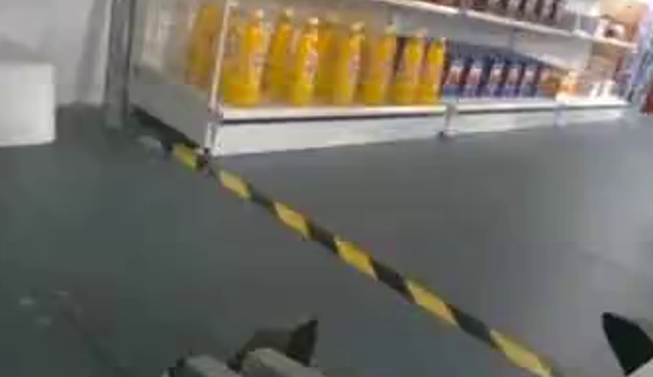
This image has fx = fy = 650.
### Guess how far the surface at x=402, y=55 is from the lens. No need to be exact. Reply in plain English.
I'd estimate 7 ft.

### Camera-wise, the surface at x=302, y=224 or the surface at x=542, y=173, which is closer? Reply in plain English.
It looks like the surface at x=302, y=224 is nearer.

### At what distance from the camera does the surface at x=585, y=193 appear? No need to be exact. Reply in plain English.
About 7 ft.

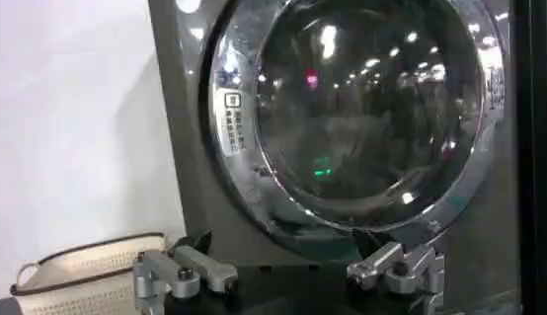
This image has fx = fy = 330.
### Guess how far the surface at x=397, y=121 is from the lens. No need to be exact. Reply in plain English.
I'd estimate 2 ft.

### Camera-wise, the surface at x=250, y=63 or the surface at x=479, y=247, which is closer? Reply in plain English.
It looks like the surface at x=250, y=63 is nearer.

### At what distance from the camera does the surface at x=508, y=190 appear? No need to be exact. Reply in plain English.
About 2 ft.

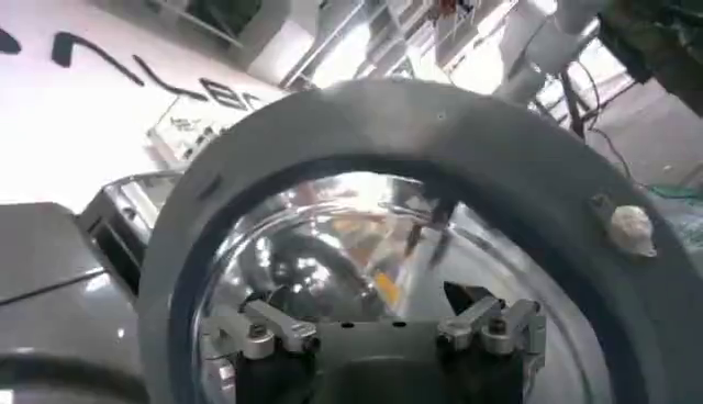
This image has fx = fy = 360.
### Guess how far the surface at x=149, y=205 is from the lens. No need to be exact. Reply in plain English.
I'd estimate 2 ft.

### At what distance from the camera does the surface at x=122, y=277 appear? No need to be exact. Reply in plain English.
About 2 ft.

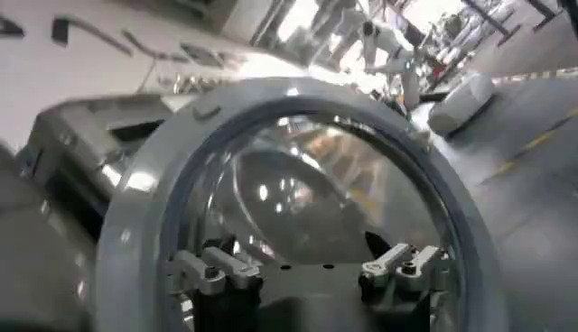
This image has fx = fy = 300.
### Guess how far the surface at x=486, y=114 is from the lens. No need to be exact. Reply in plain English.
I'd estimate 8 ft.

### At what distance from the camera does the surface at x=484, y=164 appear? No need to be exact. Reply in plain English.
About 6 ft.

